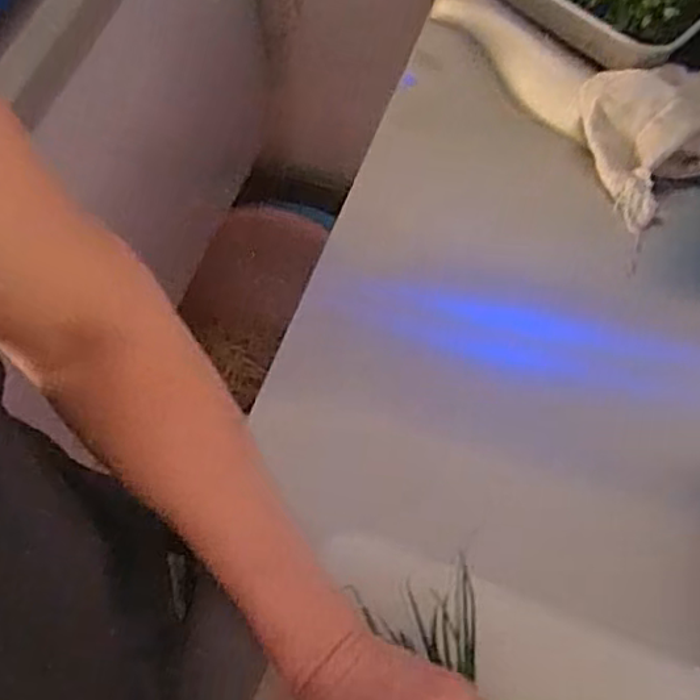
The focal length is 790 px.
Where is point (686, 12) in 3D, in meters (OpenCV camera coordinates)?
(0.279, -0.279, 0.664)

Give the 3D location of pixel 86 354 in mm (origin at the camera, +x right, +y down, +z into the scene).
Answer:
(-112, 2, 336)

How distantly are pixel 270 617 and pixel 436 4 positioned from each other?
60.0 cm

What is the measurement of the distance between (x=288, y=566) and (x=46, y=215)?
0.200 m

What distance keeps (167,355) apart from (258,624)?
5.80 inches

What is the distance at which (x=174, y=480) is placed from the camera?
37.0cm

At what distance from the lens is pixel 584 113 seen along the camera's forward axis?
2.023 ft

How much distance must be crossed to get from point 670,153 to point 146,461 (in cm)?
44.5

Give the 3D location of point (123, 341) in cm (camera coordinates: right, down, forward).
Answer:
(-9.6, -0.3, 33.3)

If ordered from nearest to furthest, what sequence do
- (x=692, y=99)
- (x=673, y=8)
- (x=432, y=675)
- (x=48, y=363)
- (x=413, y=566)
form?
(x=48, y=363) < (x=432, y=675) < (x=413, y=566) < (x=692, y=99) < (x=673, y=8)

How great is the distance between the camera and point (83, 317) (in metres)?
0.323

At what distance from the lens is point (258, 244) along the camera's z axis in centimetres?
135.8

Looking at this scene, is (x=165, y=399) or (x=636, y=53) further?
(x=636, y=53)

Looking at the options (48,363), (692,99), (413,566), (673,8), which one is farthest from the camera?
(673,8)

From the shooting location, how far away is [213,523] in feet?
1.239

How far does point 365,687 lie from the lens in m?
0.380

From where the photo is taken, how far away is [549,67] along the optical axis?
716mm

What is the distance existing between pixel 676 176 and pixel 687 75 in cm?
8.2

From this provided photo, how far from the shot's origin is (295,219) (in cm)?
133.4

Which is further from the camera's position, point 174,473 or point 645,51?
point 645,51

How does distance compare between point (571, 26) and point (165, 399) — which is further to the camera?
point (571, 26)

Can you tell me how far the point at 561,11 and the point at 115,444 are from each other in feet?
1.658

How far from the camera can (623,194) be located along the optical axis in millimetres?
597
